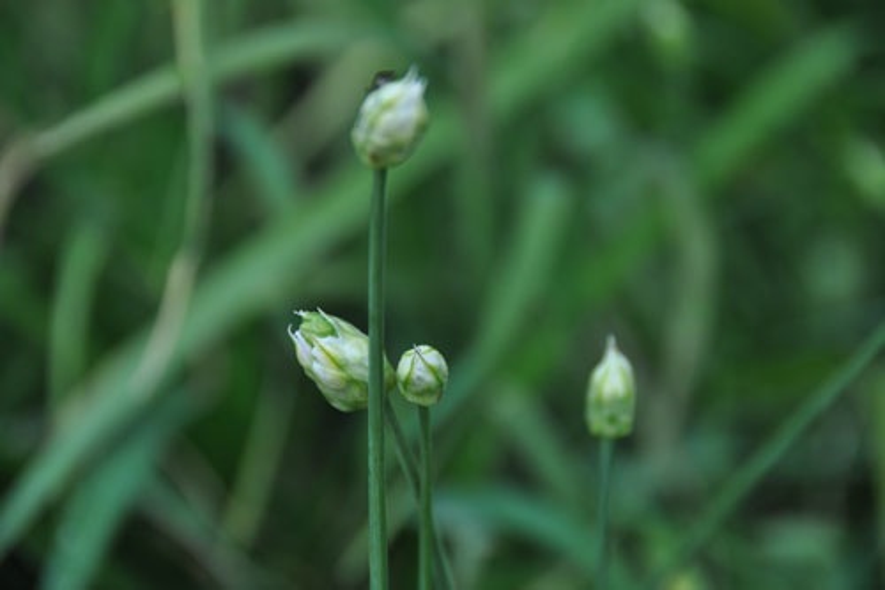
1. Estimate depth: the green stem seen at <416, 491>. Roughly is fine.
0.34 meters
